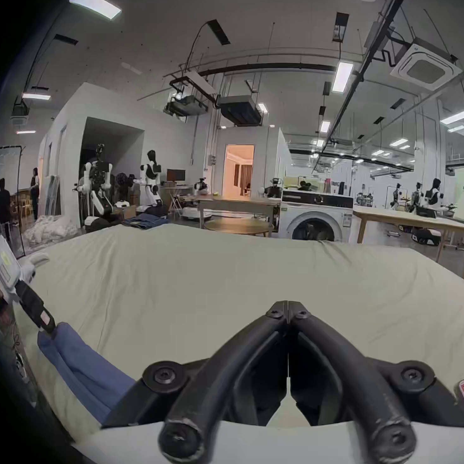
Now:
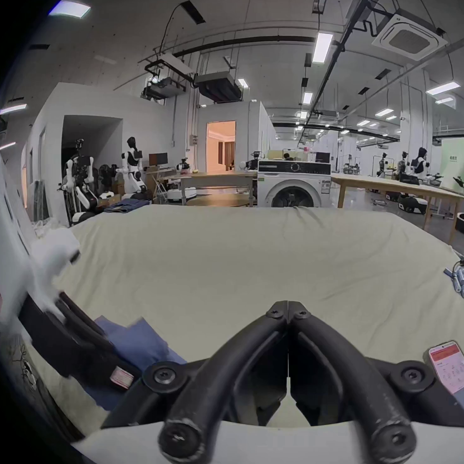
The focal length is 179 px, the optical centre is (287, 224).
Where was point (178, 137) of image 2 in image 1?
[197, 156]
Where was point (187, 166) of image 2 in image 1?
[204, 186]
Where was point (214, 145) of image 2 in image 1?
[231, 167]
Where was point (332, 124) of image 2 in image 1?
[346, 153]
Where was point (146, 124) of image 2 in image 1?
[167, 140]
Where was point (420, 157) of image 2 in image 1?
[434, 188]
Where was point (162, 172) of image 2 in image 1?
[179, 189]
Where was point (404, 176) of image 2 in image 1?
[419, 209]
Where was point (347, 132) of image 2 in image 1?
[361, 161]
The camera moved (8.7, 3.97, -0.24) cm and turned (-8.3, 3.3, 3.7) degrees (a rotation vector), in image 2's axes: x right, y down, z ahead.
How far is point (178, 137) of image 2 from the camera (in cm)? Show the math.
Same point in image 1: (197, 156)
Lens distortion: too large to triangulate
Depth by eye ≈ 485.4 cm
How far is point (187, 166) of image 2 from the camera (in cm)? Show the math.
Same point in image 1: (204, 186)
Lens distortion: too large to triangulate
Depth by eye ≈ 339.0 cm
